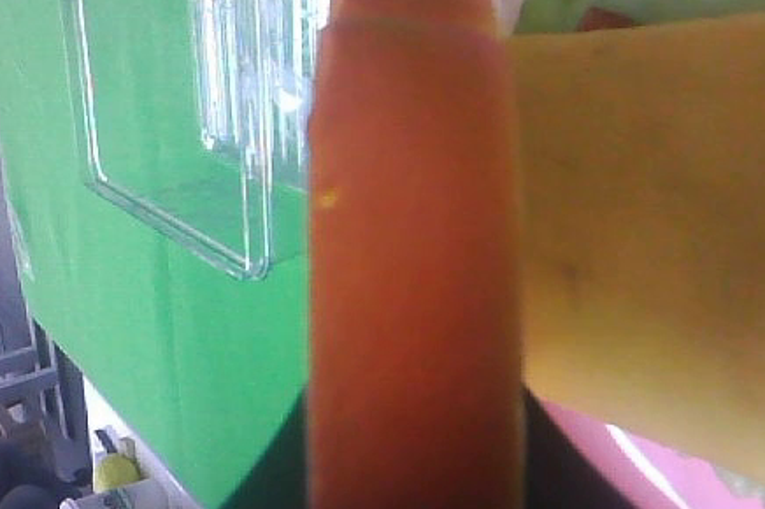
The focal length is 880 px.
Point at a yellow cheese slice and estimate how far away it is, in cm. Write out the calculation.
Location: (711, 158)
Edge pixels: (703, 21), (706, 456)
Size in pixels = sqrt((706 - 703)**2 + (456 - 21)**2) = 435 px
True size ~ 7.8 cm
Distance = focal length * true size / size in pixels = 880 * 7.8 / 435 = 15.8 cm
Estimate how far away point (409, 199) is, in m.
0.07
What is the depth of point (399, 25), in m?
0.08
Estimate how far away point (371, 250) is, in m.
0.07
